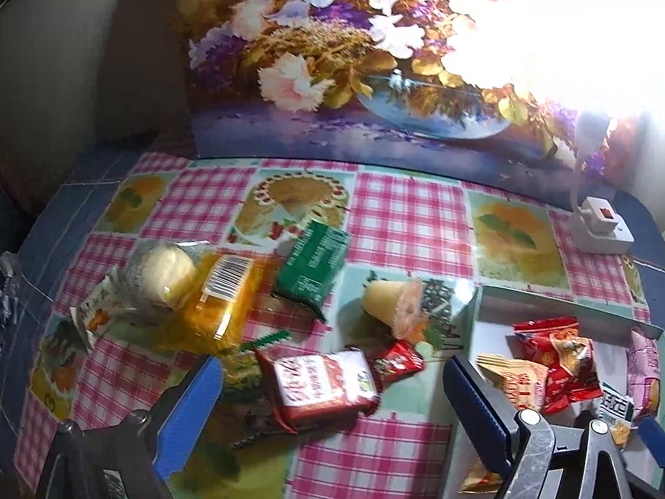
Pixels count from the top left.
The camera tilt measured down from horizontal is 55 deg.
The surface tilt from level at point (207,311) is 16 deg.
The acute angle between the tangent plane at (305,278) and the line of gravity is 87 deg.
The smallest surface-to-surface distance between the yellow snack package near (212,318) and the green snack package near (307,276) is 0.013 m.
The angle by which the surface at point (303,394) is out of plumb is 60 deg.
